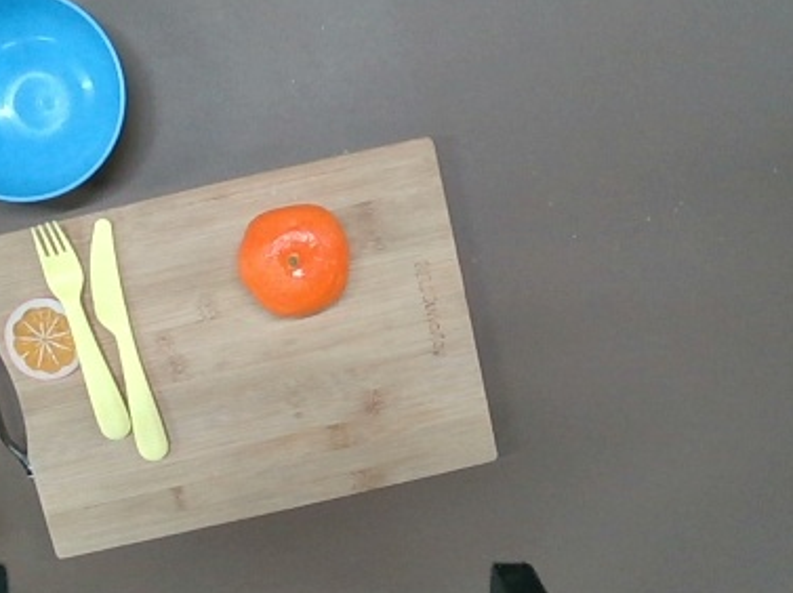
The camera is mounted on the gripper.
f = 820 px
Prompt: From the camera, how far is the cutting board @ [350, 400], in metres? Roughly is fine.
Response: approx. 0.58 metres

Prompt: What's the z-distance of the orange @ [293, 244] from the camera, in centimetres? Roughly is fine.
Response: approx. 52 centimetres

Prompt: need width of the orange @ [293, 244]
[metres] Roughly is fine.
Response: approx. 0.07 metres

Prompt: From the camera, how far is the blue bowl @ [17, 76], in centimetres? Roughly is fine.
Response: approx. 55 centimetres

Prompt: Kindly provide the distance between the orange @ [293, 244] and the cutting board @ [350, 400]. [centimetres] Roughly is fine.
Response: approx. 13 centimetres

